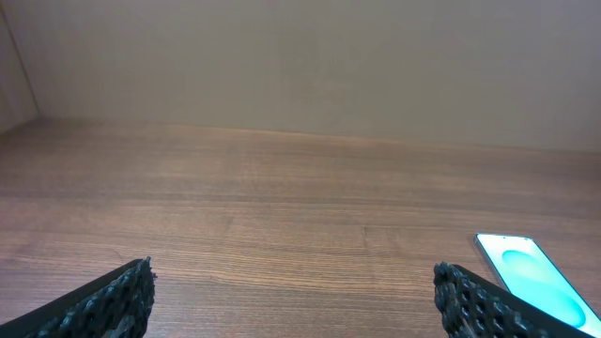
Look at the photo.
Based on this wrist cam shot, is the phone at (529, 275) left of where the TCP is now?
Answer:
no
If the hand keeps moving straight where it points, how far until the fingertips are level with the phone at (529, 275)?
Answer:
roughly 6.7 inches
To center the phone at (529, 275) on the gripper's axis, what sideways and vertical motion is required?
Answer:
9.6 inches to the right, then 6.7 inches down
